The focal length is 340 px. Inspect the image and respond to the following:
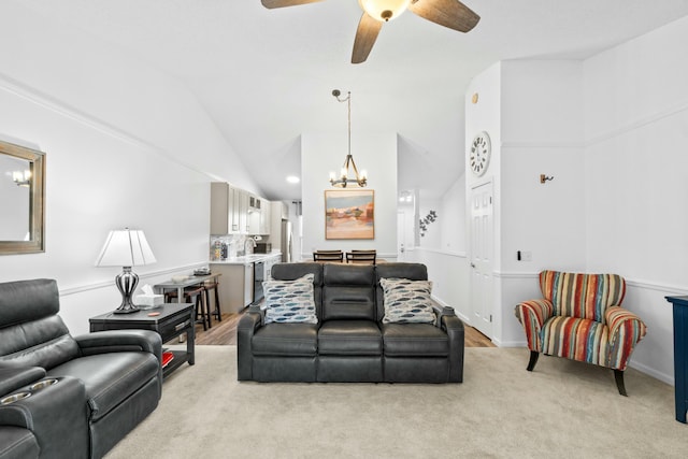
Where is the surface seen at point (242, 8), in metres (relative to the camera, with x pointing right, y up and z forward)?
(-0.90, 1.97, 3.02)

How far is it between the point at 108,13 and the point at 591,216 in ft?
16.8

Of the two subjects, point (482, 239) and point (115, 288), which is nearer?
point (115, 288)

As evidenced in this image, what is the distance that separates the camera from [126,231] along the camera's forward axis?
2.96 meters

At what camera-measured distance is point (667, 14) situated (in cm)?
288

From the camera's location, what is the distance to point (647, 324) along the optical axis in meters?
3.11

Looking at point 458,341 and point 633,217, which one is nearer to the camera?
point 458,341

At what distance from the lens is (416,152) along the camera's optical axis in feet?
22.2

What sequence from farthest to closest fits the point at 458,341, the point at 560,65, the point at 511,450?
the point at 560,65 > the point at 458,341 > the point at 511,450

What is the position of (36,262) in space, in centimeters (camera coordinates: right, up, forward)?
(-232, -25, 255)

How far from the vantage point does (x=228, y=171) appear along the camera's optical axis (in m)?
6.41

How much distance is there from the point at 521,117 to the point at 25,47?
455cm

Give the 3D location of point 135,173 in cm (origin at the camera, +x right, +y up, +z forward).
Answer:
(-228, 61, 372)

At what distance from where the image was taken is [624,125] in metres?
3.32

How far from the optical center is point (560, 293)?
10.8 ft

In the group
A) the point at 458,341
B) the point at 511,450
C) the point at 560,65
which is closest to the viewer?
the point at 511,450

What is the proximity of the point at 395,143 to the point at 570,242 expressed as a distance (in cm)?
342

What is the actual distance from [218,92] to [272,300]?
3.49 meters

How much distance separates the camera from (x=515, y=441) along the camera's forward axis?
203 centimetres

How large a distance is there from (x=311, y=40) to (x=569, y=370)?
13.4 ft

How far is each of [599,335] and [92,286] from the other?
4382 mm

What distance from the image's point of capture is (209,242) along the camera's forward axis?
18.5 feet

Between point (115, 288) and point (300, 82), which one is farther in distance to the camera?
point (300, 82)
